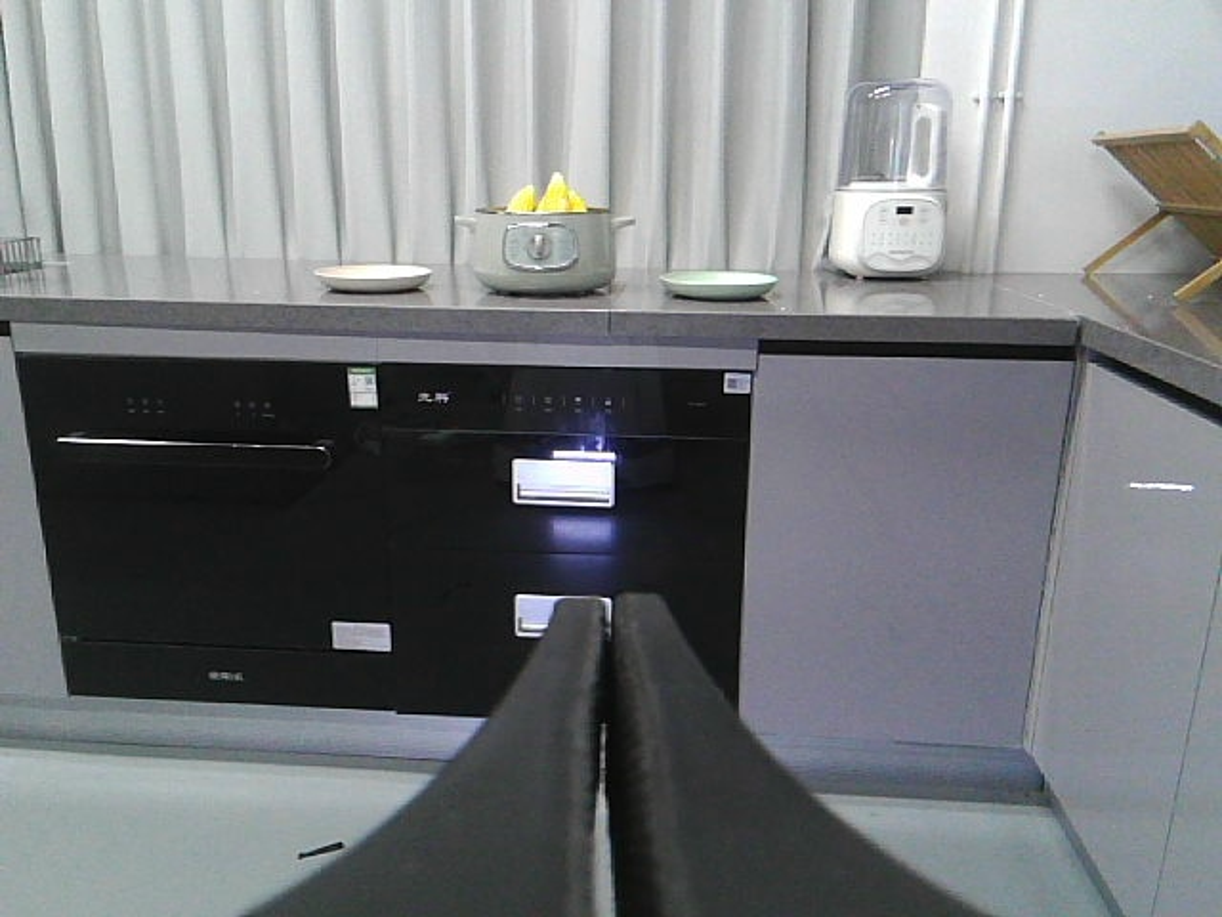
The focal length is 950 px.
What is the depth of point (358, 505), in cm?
155.3
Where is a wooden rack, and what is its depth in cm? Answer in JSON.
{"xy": [1165, 199], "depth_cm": 182.5}
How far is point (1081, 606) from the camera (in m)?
1.381
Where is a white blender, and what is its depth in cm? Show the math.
Pixel: (890, 182)
Edges: (838, 176), (943, 181)
Span in pixels = √((943 - 838)² + (181 - 176)²) = 105 px
True span ≈ 20.8 cm
Depth = focal length × true span / span in pixels = 950 × 20.8 / 105 = 188.2 cm
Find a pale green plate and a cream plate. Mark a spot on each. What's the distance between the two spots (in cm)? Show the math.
Pale green plate: at (718, 285), depth ≈ 150.3 cm
Cream plate: at (375, 277), depth ≈ 156.8 cm
Offset in the image plane ≈ 55.9 cm
Depth offset = 156.8 - 150.3 = 6.5 cm
Straight-line distance = √(offset in the image plane² + depth offset²) = √(55.9² + 6.5²) = 56.3 cm
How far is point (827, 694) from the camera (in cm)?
158.5
